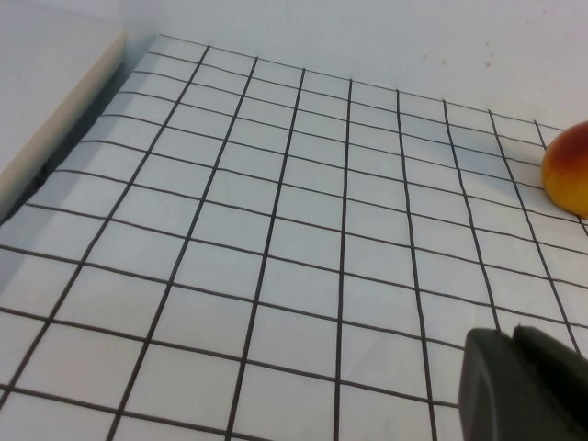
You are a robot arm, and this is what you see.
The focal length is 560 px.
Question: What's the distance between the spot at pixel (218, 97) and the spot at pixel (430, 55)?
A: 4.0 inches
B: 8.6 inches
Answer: B

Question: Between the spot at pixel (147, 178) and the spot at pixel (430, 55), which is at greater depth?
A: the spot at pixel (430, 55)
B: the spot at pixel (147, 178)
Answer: A

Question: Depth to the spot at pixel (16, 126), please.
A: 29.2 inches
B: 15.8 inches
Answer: B

